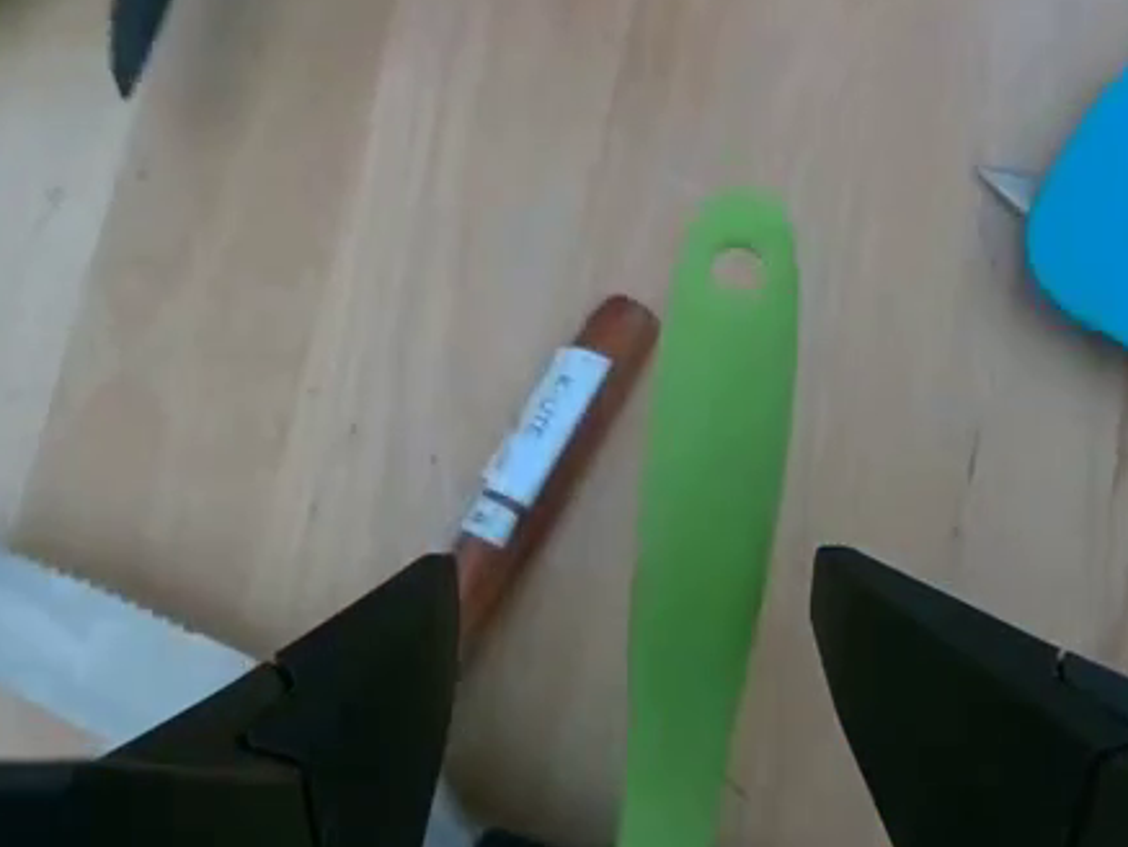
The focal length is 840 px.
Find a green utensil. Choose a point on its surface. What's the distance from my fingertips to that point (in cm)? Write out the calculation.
Where the fingertips would meet: pixel (629, 578), depth ≈ 11.0 cm
Green utensil: pixel (718, 432), depth ≈ 10.0 cm
Forward = object depth - fingertip depth = 10.0 - 11.0 = -1.0 cm
Right of the fingertips ≈ 1.0 cm
Down from the fingertips ≈ -1.9 cm
Total distance = sqrt(forward^2 + right^2 + down^2) = sqrt((-1.0)^2 + 1.0^2 + (-1.9)^2) = 2.4 cm
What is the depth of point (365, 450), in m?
0.147
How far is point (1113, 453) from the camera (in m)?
0.133
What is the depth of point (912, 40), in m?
0.149
